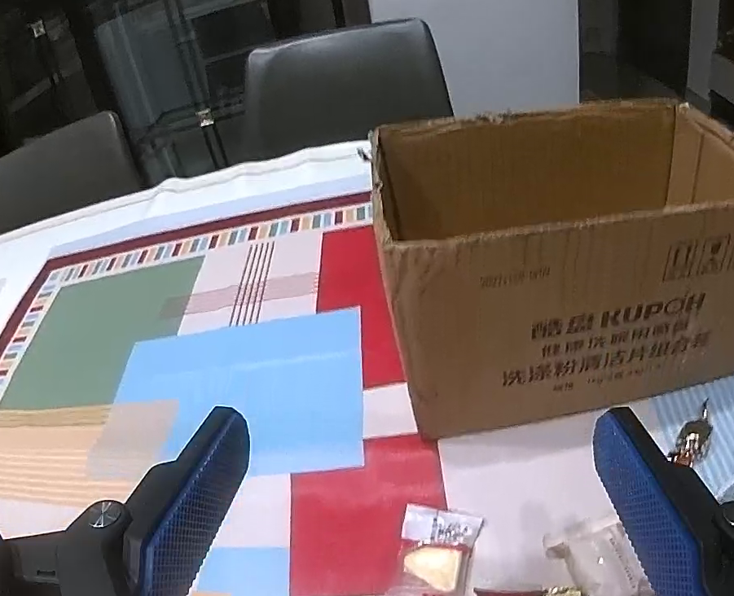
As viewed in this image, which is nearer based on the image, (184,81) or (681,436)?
(681,436)

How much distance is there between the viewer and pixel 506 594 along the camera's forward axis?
215 mm

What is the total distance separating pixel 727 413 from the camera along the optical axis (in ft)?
0.88

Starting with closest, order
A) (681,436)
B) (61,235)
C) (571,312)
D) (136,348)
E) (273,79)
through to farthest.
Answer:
(571,312) → (681,436) → (136,348) → (61,235) → (273,79)

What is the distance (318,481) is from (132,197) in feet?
1.95

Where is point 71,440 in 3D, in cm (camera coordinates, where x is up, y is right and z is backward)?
(-12.3, -25.8, -36.7)

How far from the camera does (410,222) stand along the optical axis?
14.40 inches

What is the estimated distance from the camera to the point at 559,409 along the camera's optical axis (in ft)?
0.95

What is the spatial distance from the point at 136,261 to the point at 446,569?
1.605 ft

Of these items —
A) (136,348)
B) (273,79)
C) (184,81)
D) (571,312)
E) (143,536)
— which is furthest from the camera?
(184,81)

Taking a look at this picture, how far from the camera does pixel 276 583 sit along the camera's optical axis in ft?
0.84

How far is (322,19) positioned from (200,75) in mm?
428

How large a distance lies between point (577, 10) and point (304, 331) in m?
1.30

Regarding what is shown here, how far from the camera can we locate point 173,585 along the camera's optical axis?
73 mm

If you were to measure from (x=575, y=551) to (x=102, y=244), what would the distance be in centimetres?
64.8

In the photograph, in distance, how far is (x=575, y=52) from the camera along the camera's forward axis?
4.109 feet

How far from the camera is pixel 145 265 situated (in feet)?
1.80

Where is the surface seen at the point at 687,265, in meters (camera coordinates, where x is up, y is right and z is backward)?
(0.016, 0.160, -0.214)

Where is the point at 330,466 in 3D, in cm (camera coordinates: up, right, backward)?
(-10.9, -2.5, -31.0)

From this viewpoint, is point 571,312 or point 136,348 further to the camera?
point 136,348

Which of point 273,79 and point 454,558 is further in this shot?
point 273,79

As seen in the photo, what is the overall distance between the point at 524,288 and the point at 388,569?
0.17 metres

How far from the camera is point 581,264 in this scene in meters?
0.21
